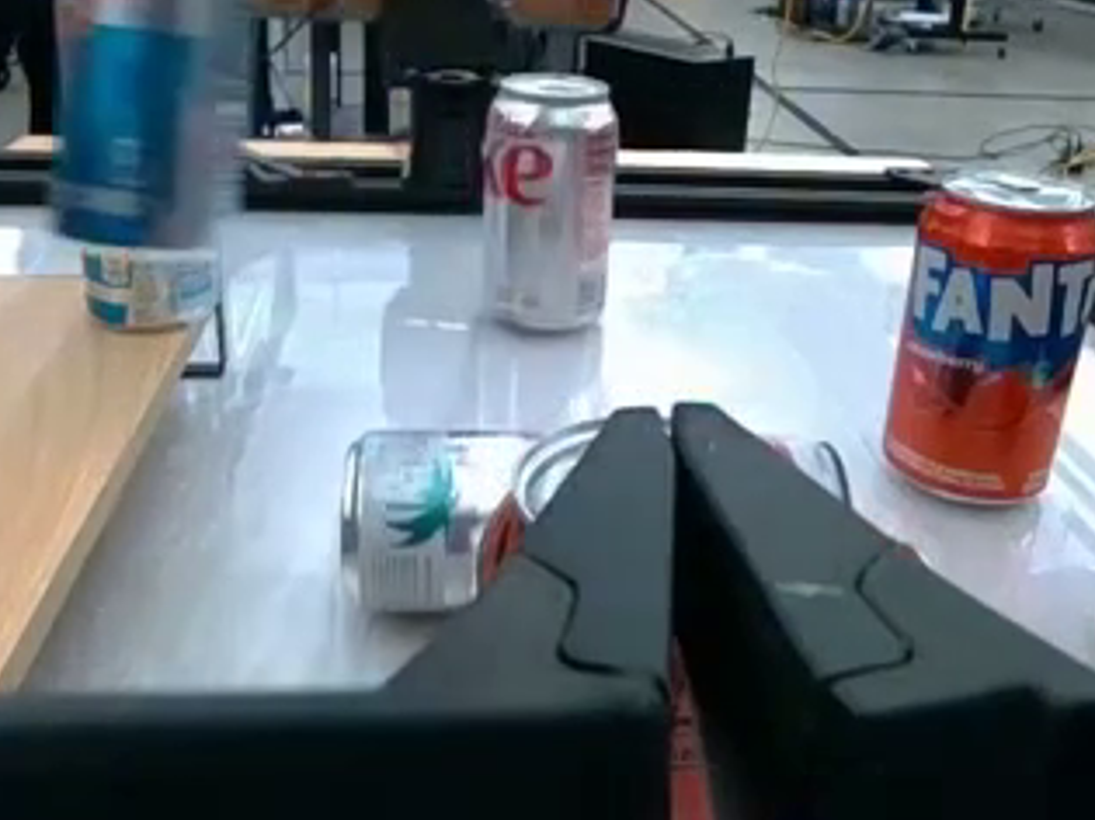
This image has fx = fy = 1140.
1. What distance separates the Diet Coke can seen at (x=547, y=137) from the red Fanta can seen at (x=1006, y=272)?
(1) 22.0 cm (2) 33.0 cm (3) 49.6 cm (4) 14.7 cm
1
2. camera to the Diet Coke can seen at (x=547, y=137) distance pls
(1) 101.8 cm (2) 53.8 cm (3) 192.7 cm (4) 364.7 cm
2
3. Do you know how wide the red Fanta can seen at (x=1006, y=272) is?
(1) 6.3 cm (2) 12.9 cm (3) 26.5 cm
1
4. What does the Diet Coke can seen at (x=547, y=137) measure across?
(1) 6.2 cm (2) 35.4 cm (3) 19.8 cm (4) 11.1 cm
1
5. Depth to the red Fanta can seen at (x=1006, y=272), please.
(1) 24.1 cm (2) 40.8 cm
2
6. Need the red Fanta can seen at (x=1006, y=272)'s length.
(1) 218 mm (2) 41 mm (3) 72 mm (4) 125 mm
4
